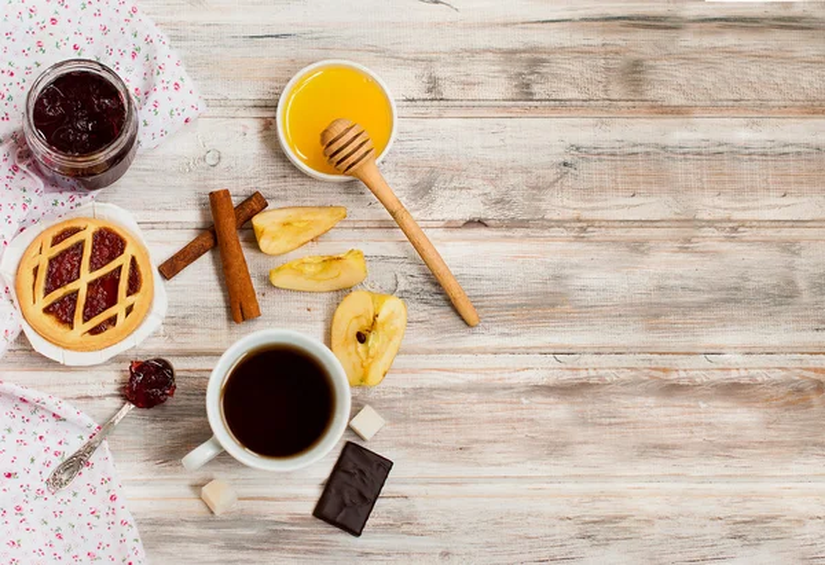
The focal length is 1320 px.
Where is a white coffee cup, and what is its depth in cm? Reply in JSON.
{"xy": [220, 422], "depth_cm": 80.6}
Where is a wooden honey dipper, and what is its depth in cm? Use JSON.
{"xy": [365, 169], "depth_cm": 84.2}
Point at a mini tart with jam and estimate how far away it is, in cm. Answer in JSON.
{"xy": [84, 283], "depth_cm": 83.1}
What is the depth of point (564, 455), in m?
0.86
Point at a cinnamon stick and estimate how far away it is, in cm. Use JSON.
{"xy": [233, 259], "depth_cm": 84.5}
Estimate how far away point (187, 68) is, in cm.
87.4
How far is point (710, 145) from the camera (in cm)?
89.8
